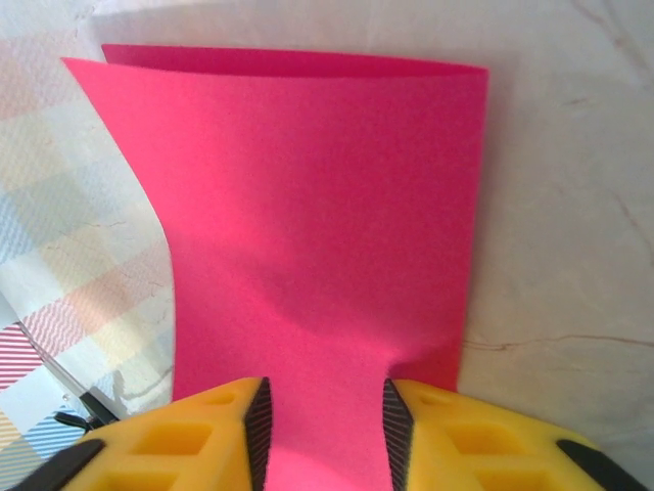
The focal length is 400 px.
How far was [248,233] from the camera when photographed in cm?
9.3

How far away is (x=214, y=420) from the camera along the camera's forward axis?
70 mm

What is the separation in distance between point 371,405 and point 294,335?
0.026 m

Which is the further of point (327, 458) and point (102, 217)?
point (102, 217)

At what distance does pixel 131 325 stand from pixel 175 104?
0.500ft

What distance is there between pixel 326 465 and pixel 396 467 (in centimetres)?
6.2

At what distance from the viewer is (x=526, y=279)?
0.059 m

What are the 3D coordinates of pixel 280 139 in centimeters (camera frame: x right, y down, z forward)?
(-0.8, -1.9, 7.3)

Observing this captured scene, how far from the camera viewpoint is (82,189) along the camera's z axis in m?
0.152

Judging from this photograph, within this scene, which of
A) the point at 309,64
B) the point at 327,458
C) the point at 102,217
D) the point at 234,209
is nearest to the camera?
the point at 309,64

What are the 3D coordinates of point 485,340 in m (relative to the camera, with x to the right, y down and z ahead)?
(0.028, 0.016, 0.069)

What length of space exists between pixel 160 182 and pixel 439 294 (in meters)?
0.079

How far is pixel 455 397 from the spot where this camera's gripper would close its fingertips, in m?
0.029

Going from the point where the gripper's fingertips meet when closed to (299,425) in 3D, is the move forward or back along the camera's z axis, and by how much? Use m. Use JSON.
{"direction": "forward", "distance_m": 0.035}

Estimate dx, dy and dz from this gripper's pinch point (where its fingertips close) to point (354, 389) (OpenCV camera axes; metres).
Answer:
(0.006, 0.000, 0.007)

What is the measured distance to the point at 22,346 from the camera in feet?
1.909

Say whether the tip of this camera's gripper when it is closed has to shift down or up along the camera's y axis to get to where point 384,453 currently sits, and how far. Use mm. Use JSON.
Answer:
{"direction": "down", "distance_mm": 19}

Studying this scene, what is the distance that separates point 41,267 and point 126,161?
0.210 m

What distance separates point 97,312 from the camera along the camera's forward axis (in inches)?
9.28

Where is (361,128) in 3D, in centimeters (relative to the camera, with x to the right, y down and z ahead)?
(0.6, -1.8, 6.2)

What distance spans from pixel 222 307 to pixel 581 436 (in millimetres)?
94

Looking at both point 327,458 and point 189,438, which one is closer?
point 189,438

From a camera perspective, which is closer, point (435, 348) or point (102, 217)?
point (435, 348)

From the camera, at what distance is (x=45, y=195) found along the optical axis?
0.184 metres

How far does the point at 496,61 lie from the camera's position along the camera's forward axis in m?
0.048

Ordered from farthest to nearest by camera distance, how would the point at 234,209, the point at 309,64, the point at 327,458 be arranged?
the point at 327,458 > the point at 234,209 > the point at 309,64

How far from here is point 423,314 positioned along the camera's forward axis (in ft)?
0.242
